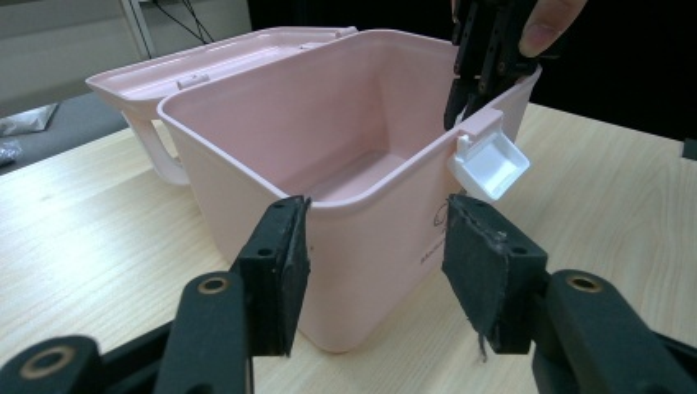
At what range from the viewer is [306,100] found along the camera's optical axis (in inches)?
11.90

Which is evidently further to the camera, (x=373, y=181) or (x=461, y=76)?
(x=373, y=181)

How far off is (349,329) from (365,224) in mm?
79

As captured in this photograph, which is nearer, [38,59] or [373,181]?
[373,181]

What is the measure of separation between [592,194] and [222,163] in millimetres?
337

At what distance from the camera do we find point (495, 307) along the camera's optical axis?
0.07 meters

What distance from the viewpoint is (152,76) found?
0.33 m

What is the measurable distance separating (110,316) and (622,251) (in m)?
0.39

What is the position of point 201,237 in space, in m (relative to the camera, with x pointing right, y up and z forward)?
(-0.125, -0.034, 0.303)

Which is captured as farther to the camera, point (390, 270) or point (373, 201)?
point (390, 270)

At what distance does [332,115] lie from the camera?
333 mm

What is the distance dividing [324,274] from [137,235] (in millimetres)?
222

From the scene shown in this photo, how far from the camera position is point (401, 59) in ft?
1.07

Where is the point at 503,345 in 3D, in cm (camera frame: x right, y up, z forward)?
(3.3, -3.2, 7.6)

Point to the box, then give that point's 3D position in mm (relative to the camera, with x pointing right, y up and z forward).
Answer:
(362, 156), at (15, 44, 386)

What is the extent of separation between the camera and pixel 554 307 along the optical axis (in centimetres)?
6.3

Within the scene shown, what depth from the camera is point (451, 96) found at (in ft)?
0.88

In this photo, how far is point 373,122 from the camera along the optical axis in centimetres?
37.7
